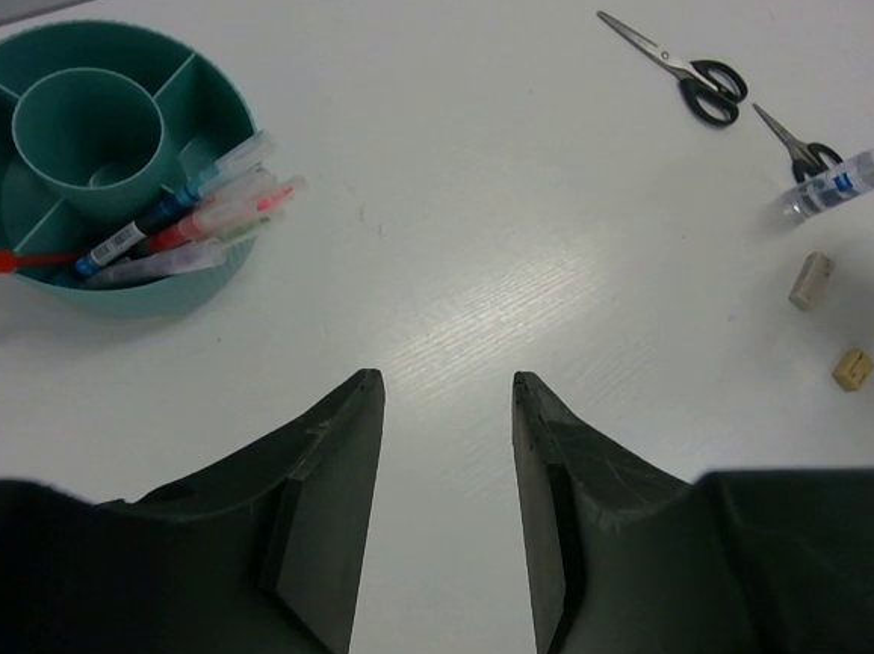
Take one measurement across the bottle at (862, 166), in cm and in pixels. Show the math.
True size: about 3.0 cm
Edges: (857, 154), (872, 189)
Apparent size = sqrt((872 - 857)^2 + (189 - 154)^2) = 38 px
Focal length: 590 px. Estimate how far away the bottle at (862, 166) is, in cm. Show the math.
Distance from the camera = focal length * true size / apparent size = 590 * 3.0 / 38 = 46.6 cm
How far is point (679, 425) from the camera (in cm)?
46.1
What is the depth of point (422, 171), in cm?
44.4
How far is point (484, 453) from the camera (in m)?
0.415
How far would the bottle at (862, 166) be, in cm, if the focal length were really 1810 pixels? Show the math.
Distance from the camera = focal length * true size / apparent size = 1810 * 3.0 / 38 = 142.9 cm
